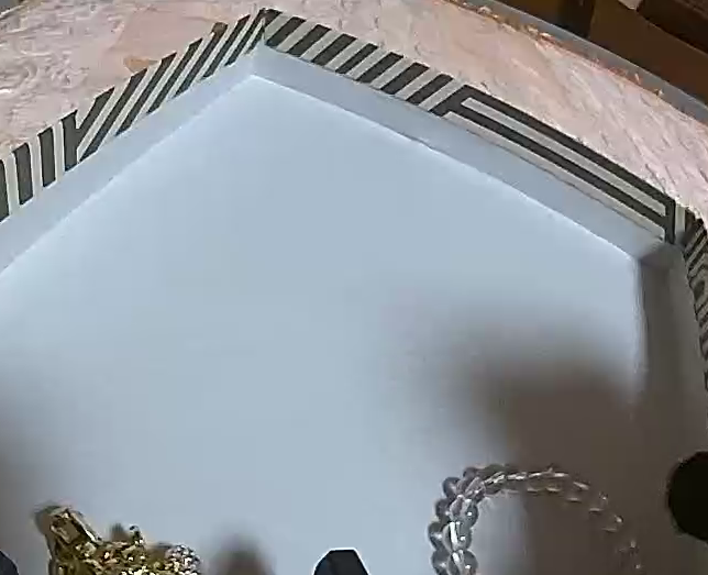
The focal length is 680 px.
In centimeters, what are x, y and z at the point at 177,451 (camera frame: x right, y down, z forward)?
(-4.1, 3.9, 15.2)

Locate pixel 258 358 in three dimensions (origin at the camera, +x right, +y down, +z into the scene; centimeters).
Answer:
(-2.6, 1.9, 18.2)

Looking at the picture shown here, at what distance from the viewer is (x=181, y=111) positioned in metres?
0.254

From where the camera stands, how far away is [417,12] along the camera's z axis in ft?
1.639

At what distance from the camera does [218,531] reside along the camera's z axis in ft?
0.462

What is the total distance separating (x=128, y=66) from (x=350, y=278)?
16.4 centimetres

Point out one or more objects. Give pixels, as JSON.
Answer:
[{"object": "clear bead bracelet", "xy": [538, 567]}]

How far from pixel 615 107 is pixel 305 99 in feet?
0.983

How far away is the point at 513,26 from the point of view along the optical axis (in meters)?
0.570

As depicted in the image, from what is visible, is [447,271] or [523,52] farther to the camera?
[523,52]

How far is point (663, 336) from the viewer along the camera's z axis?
26.6cm

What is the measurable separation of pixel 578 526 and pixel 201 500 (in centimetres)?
10.7

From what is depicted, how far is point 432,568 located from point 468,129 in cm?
20.6

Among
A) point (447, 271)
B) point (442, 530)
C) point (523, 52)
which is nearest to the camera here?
point (442, 530)

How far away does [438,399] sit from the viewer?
0.637 ft

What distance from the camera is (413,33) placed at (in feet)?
1.491

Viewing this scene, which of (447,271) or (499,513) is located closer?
(499,513)

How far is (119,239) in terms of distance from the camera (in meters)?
0.200
